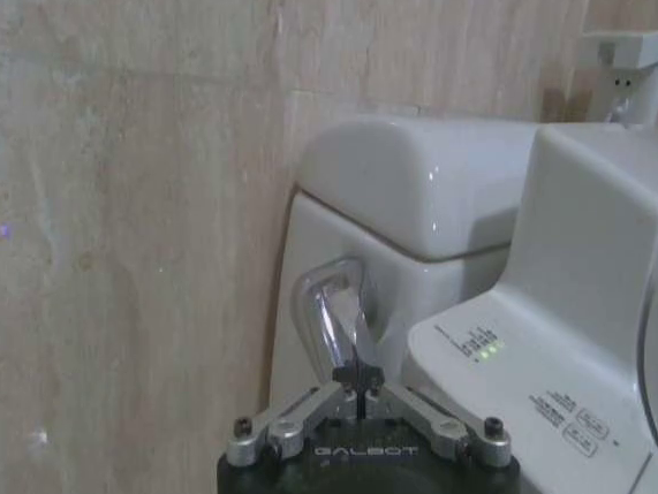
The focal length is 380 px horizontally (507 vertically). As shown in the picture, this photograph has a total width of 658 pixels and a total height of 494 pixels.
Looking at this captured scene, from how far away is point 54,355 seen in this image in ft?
0.889

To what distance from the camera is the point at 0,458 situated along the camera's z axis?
0.856 ft

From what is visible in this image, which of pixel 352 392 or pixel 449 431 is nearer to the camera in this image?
pixel 449 431

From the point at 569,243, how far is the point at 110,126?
29.6 centimetres

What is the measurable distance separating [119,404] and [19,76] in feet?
0.611

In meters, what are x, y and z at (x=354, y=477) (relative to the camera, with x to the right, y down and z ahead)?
(0.008, 0.055, 0.116)

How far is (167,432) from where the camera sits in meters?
0.332

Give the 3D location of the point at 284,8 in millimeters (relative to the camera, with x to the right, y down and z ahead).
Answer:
(-39, -156, 331)

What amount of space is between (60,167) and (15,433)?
0.142 meters

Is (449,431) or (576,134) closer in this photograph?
(449,431)

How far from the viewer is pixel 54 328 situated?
26.8 cm

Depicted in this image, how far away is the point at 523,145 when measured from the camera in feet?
0.997

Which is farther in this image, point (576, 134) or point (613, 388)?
point (576, 134)

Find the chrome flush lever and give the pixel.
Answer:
[335,311]

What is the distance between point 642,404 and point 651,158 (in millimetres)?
113

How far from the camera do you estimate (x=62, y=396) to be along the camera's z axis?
0.278 metres

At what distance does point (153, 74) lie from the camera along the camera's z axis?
279 mm

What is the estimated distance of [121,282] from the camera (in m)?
0.290
